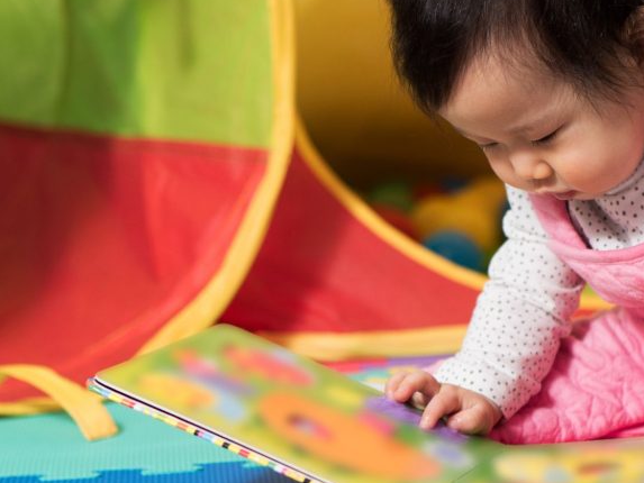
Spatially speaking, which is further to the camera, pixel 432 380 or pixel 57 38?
pixel 57 38

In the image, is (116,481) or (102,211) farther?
(102,211)

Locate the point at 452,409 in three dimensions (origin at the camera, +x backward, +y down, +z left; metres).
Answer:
(-1.12, 0.14, -0.11)

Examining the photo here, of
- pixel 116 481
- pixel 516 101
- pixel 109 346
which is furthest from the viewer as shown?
pixel 109 346

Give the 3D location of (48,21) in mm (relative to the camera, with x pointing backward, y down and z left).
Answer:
(-1925, -305, 379)

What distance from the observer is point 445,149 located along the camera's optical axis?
7.60 ft

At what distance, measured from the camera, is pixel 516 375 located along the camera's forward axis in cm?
117

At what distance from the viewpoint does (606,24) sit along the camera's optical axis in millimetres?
1015

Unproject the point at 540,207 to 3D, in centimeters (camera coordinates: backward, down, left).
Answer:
(-120, -3, -19)

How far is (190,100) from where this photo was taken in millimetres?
1764

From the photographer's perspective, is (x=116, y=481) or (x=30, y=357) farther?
(x=30, y=357)

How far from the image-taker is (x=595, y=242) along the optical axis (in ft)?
3.87

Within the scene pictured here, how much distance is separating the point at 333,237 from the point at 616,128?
2.34 feet

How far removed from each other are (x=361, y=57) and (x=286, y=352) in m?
0.96

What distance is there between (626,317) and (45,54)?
0.99 m

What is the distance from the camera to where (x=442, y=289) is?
1.70 meters

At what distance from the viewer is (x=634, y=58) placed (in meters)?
1.05

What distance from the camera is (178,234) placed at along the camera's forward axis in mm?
1744

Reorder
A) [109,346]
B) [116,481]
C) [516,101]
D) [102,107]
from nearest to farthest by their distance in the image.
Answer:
1. [516,101]
2. [116,481]
3. [109,346]
4. [102,107]

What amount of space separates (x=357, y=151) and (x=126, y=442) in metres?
1.06

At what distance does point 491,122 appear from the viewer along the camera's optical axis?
1019 mm

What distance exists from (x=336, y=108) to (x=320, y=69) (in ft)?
0.29

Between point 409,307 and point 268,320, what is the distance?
0.18 m
